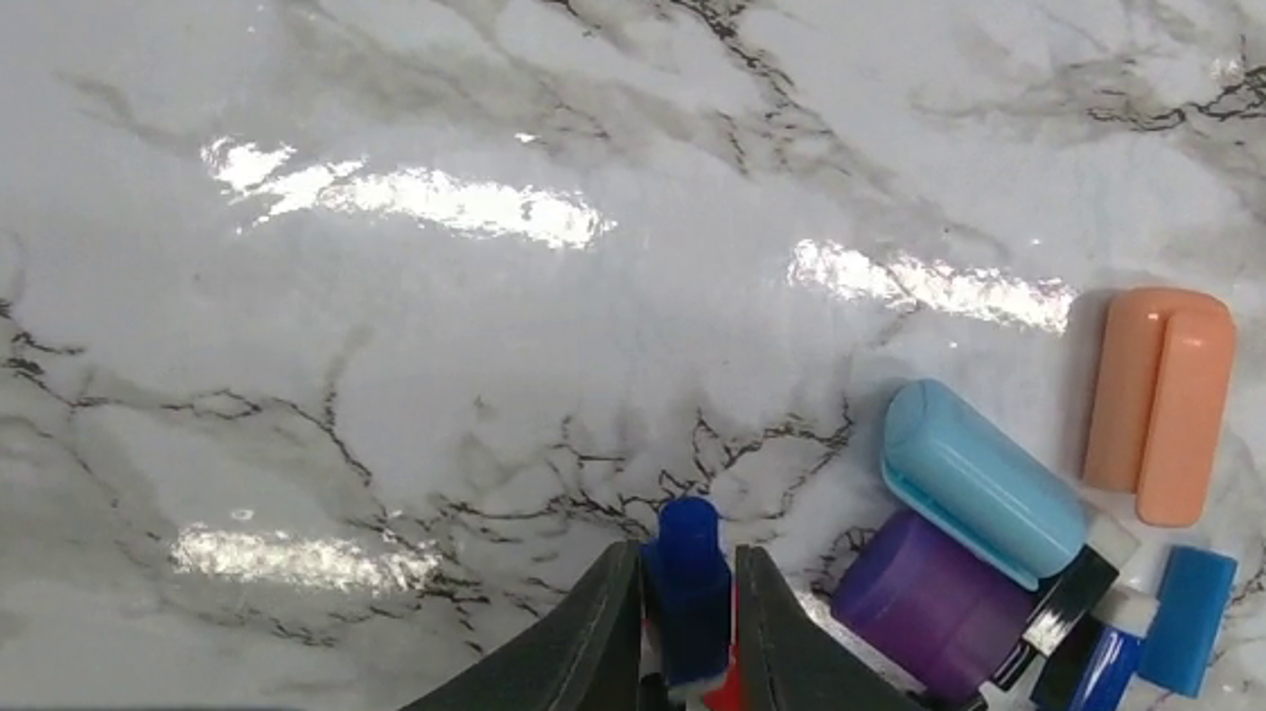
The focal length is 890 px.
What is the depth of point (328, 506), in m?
0.157
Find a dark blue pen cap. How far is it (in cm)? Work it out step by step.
Pixel: (1197, 583)
Edges: (1167, 687), (1206, 551)
Span in the image = √((1206 - 1167)² + (687 - 551)²) = 141 px
True span ≈ 3.0 cm
Depth = focal length · true span / span in the image = 890 · 3.0 / 141 = 18.9 cm
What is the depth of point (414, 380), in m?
0.157
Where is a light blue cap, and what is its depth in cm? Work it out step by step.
Pixel: (951, 463)
Edges: (886, 412), (1069, 560)
Span in the image = √((1069 - 886)² + (560 - 412)²) = 235 px
True span ≈ 4.2 cm
Depth = focal length · true span / span in the image = 890 · 4.2 / 235 = 15.9 cm
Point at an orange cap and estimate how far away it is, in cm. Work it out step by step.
Pixel: (1165, 366)
Edges: (1140, 517), (1178, 290)
Span in the image = √((1178 - 1140)² + (517 - 290)²) = 230 px
True span ≈ 4.3 cm
Depth = focal length · true span / span in the image = 890 · 4.3 / 230 = 16.6 cm
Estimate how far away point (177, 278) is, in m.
0.147
